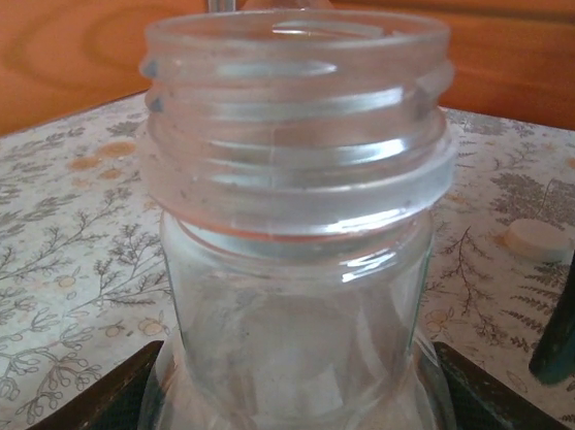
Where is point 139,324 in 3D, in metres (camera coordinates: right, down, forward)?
(-0.079, 0.059, 0.214)

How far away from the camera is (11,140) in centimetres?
41.6

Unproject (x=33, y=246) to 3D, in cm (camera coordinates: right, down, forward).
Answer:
(-17.0, 2.1, 26.7)

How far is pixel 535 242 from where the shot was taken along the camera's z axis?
0.903 ft

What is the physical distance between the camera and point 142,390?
0.252 ft

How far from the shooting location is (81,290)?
23.4 centimetres

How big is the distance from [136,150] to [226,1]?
17.33 inches

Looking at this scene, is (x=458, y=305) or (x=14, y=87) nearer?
(x=458, y=305)

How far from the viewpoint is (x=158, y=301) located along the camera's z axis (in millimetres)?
229

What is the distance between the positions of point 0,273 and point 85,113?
0.306m

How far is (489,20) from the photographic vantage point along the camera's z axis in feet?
1.763

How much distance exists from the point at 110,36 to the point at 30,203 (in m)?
0.348

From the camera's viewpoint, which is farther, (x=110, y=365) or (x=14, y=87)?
(x=14, y=87)

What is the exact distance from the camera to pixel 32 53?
475 millimetres

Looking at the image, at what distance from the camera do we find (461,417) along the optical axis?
0.072 meters

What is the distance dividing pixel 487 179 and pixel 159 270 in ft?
1.007

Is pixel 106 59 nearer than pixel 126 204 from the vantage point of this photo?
No

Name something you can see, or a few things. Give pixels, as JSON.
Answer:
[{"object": "clear bottle", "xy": [292, 132]}]
